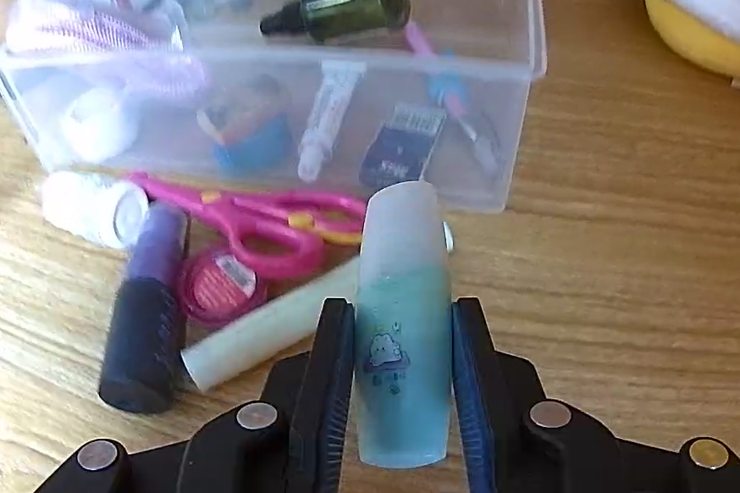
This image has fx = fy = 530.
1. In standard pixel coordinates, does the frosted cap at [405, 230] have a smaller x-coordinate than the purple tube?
No
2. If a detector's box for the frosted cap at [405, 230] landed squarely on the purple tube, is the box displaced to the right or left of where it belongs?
Left
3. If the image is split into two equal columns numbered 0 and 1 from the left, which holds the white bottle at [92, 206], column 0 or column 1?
Column 0
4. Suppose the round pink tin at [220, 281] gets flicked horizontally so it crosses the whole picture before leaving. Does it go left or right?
Right
